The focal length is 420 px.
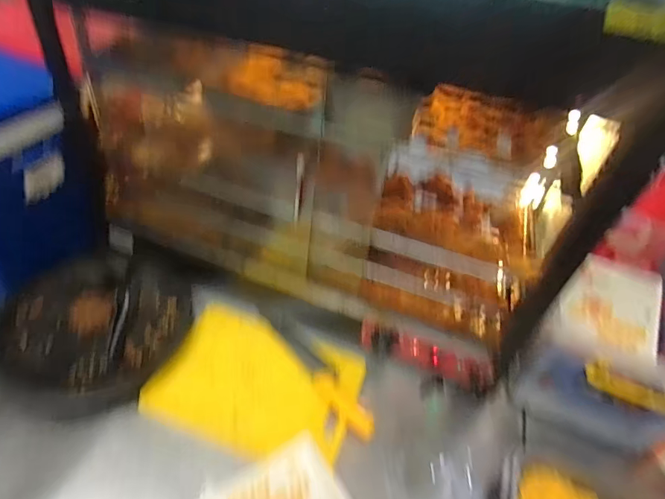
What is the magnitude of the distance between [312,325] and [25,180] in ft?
1.960

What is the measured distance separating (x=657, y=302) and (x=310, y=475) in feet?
2.200

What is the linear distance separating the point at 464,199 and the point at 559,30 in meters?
0.330

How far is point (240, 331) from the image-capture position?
0.839 m

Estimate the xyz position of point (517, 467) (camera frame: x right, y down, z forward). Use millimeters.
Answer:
(292, 348, 701)

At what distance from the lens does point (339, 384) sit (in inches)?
30.22

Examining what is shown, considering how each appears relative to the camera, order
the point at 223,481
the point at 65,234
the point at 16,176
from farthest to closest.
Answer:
the point at 65,234 → the point at 16,176 → the point at 223,481

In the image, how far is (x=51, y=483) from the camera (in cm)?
59.4

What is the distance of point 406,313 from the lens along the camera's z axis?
2.634ft

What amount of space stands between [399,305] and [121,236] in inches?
23.88

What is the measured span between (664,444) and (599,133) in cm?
53.4

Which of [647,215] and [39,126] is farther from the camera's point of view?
[647,215]

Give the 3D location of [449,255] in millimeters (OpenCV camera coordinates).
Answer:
(180, 10, 677)

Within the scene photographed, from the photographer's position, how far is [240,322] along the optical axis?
0.857 m

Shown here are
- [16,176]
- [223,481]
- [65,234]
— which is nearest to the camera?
[223,481]

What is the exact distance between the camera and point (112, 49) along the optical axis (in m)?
0.736

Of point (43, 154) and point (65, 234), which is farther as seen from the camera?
point (65, 234)

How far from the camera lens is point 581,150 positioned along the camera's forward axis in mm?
760

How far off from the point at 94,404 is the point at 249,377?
0.260 m

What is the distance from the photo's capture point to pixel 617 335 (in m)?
0.780

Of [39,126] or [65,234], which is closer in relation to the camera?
[39,126]

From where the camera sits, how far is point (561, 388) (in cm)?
73.4

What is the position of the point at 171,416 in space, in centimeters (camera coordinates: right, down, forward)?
(-27.1, 28.2, 69.5)
